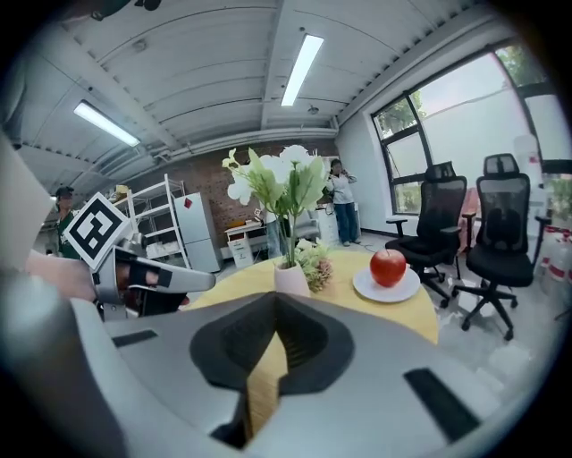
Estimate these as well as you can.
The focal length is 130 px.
1. Judging from the image, how far is the spot at 171,239 from the spot at 341,183? Answer in m.
Close to 3.65 meters.
2. Could you estimate how far the spot at 354,169 is from the camera? Answer in m.
Around 2.72 meters.
3. How far into the scene is the spot at 180,248, counting from the camera? Answer in m.
Somewhere near 2.11 meters.
4. How far is the spot at 171,239 from me, looking through this camera? Answer in m.
It's roughly 2.50 meters from the lens.
5. How far off is the spot at 395,303 from whoever took this picture? Answer in m.
Around 0.19 meters.
6. How far apart, point to point, are the spot at 180,248 and the spot at 247,139? Answer in m.
2.43 meters or so.
7. Tell me the distance from the viewpoint to the spot at 341,183. Answer in m.
About 2.18 meters from the camera.
